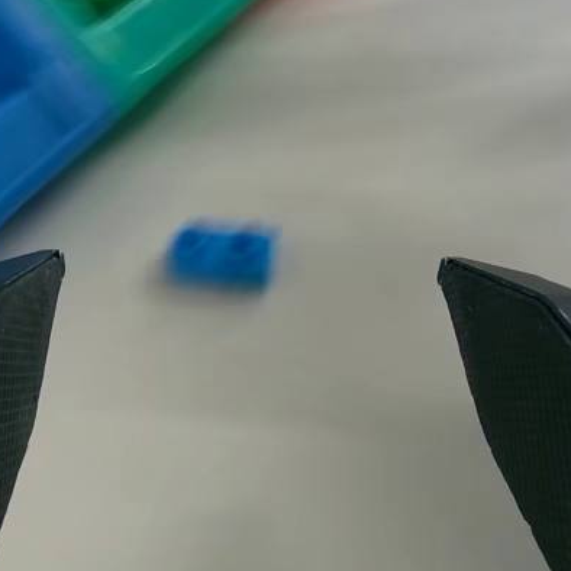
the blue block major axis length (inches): 1.3
